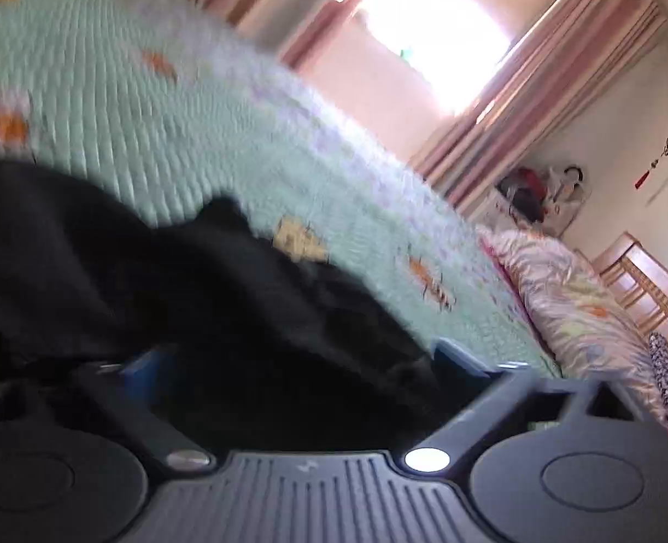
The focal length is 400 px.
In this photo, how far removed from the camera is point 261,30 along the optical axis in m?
1.884

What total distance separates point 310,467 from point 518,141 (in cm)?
242.3

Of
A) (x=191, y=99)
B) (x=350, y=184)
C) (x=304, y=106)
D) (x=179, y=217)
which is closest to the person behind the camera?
(x=179, y=217)

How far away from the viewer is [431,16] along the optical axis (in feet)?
6.738

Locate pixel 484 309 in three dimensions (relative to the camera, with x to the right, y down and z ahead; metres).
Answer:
(0.326, 0.085, 0.844)

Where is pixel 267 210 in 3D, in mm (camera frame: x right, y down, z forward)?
(-79, -73, 479)

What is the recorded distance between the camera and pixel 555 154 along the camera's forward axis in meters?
2.156

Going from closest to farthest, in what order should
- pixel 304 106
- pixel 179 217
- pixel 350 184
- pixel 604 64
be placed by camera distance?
pixel 179 217
pixel 350 184
pixel 304 106
pixel 604 64

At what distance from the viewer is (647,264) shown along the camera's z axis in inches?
53.13

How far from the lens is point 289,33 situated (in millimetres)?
1921

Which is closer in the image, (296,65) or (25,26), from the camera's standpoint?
(25,26)

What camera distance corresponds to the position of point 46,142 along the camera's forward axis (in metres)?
0.276

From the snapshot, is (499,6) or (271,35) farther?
(499,6)

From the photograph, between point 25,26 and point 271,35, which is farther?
point 271,35

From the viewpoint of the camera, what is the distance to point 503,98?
2053mm

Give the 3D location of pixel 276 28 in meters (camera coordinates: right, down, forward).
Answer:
(-0.294, -1.292, 1.889)

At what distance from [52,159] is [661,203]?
7.223 feet

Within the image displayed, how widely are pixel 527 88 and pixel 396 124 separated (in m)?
0.822

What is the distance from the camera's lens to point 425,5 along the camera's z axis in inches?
80.99

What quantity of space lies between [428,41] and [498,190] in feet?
3.169

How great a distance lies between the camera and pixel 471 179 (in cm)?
223.7

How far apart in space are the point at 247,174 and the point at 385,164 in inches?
33.13

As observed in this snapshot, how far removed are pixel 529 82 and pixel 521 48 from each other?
0.692 feet
